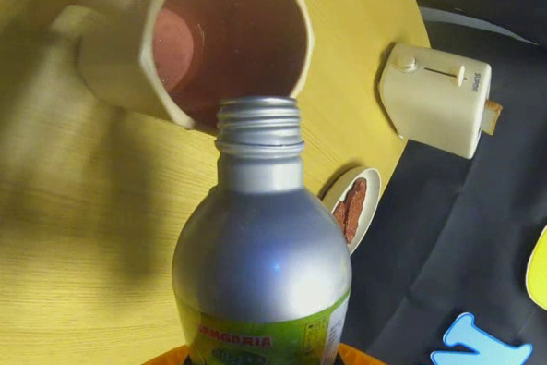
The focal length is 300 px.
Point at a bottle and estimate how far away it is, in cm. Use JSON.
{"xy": [262, 259], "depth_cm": 8.2}
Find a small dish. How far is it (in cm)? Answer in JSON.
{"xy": [373, 180], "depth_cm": 52.8}
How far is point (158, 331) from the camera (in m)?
0.30
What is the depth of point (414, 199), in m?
0.69
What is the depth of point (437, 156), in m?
0.66
